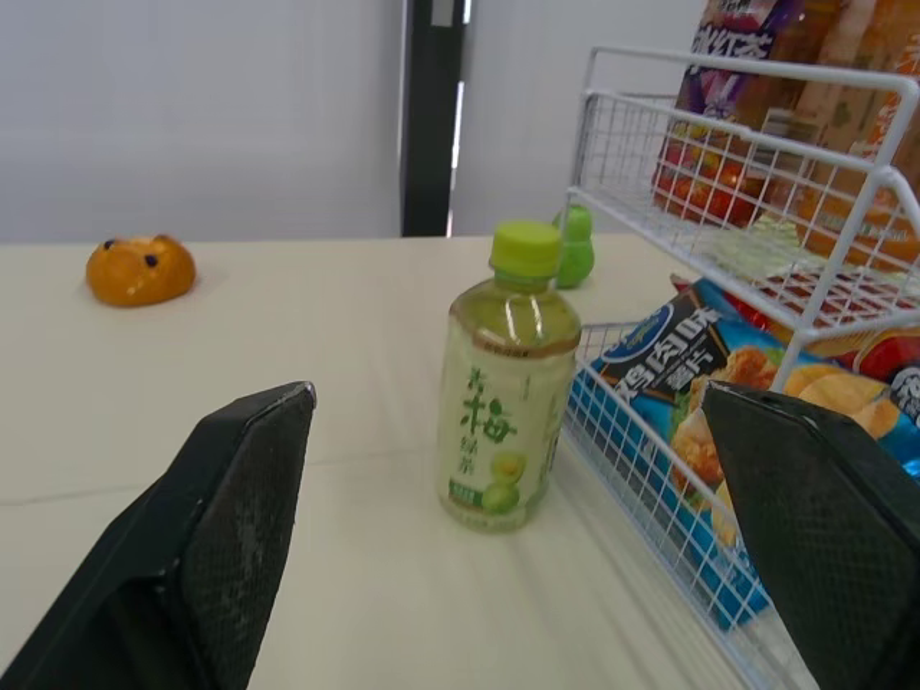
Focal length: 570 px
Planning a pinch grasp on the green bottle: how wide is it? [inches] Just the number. 2.4
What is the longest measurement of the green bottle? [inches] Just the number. 6.2
